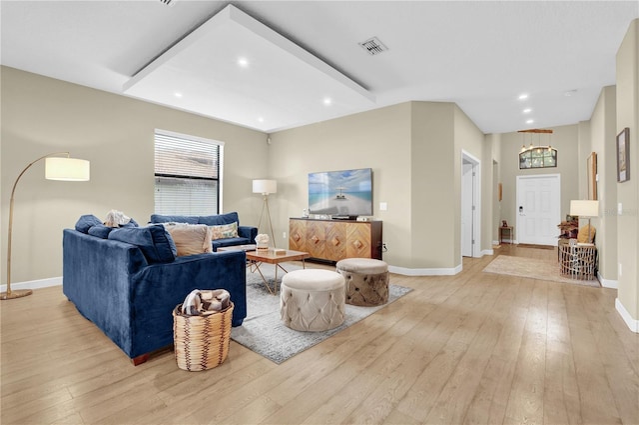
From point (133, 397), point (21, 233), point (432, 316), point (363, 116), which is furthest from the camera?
point (363, 116)

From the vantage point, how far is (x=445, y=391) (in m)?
1.76

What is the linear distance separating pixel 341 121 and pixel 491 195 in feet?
13.9

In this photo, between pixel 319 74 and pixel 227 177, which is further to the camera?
pixel 227 177

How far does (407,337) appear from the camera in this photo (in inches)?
97.7

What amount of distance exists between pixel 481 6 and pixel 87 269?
159 inches

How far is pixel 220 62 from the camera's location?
3.17 metres

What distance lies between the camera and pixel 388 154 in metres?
4.98

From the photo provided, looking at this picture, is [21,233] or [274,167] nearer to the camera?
[21,233]

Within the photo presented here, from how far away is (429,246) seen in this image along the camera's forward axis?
15.5 ft

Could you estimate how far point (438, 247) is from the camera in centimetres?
473

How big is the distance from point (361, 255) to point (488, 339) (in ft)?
8.12

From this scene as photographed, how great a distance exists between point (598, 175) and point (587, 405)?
415 cm

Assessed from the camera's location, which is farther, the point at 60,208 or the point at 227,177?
the point at 227,177

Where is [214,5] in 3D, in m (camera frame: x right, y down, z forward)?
(-0.89, -1.74, 2.51)

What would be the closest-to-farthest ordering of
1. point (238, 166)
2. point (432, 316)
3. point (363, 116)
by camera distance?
point (432, 316), point (363, 116), point (238, 166)

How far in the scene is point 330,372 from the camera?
6.42 feet

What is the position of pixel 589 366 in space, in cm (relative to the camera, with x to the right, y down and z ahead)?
(186, 106, 204)

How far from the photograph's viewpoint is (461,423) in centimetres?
149

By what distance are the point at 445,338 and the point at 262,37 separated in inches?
120

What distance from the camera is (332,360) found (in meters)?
2.11

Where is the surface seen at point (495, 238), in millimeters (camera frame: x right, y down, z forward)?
(4822, 710, 8133)

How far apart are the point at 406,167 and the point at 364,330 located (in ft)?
9.70
